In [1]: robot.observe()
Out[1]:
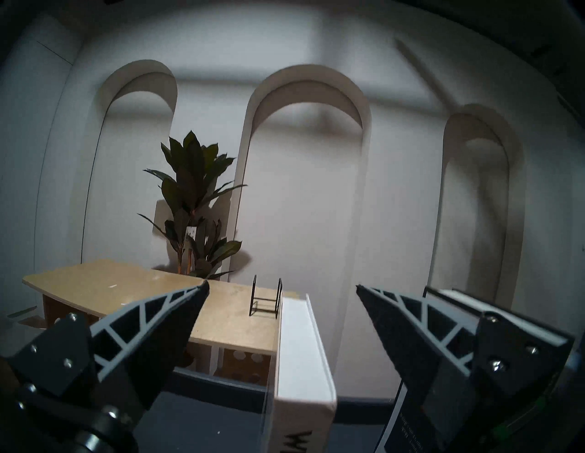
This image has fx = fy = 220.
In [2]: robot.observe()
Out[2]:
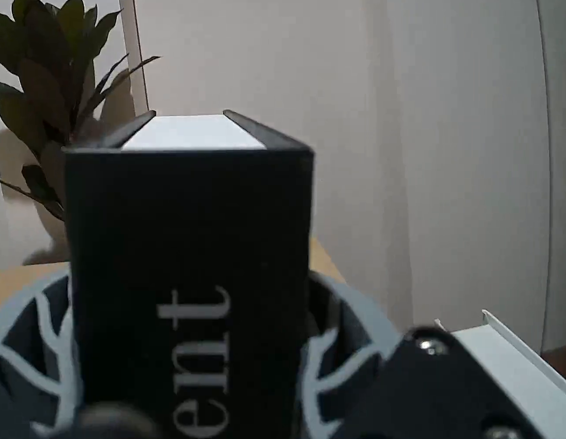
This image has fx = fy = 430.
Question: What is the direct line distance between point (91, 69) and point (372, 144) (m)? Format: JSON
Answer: {"estimate_m": 1.00}

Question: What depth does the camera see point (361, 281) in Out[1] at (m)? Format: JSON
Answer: {"estimate_m": 1.38}

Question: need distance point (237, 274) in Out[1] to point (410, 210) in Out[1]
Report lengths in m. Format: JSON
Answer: {"estimate_m": 1.25}

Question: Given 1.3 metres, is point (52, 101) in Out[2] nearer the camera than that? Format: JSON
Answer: {"estimate": true}

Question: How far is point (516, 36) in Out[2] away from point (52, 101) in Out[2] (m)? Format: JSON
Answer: {"estimate_m": 1.43}

